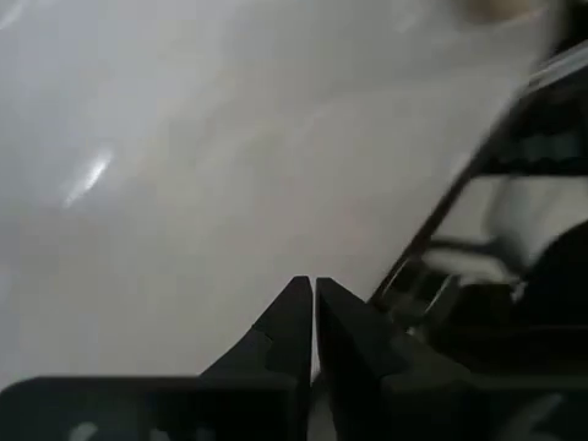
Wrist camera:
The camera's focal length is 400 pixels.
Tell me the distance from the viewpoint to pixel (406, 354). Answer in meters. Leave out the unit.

0.06

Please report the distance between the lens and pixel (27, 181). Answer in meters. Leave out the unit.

0.19

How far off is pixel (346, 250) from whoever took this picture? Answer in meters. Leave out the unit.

0.33

